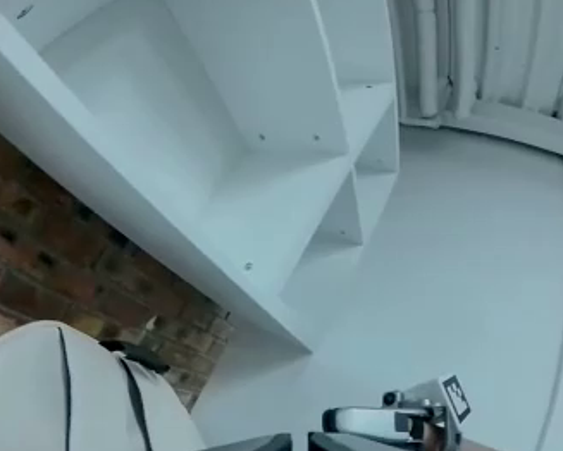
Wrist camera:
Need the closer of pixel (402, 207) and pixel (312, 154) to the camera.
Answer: Closer: pixel (312, 154)
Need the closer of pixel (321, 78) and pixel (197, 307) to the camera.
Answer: Closer: pixel (321, 78)
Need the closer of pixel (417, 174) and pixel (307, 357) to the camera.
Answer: Closer: pixel (307, 357)
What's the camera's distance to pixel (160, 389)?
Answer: It's roughly 237 mm from the lens.
